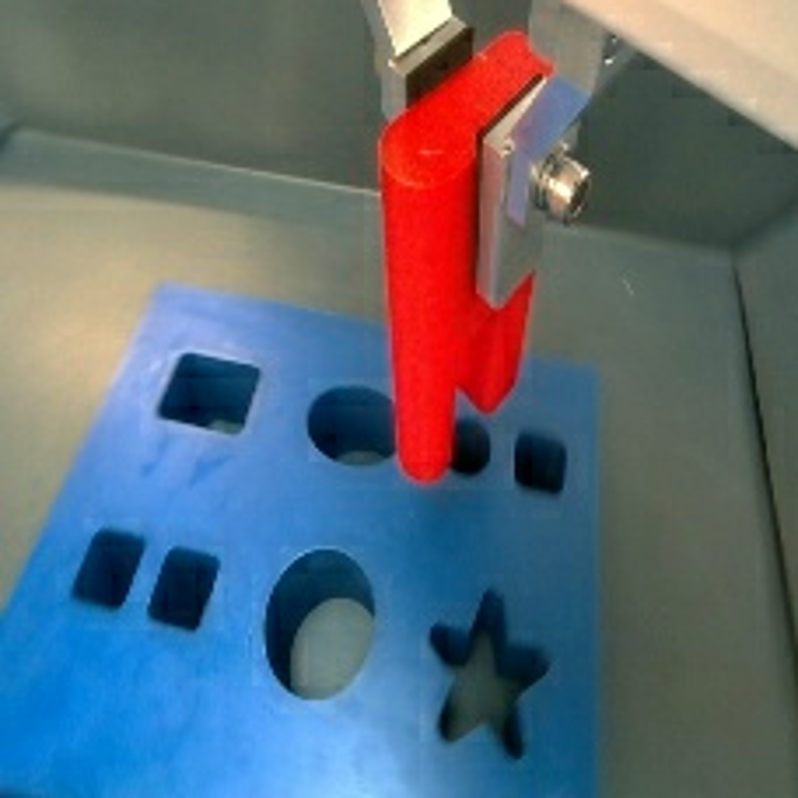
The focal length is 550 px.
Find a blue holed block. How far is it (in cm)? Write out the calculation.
Position in the image: (239, 477)
Endpoints: (40, 542), (596, 542)
Apparent span = 596 - 40 = 556 px
Real span: about 22.9 cm
Distance from the camera = focal length * real span / apparent span = 550 * 22.9 / 556 = 22.7 cm
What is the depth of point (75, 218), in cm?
37.1
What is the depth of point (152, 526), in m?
0.226
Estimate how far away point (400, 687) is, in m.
0.202
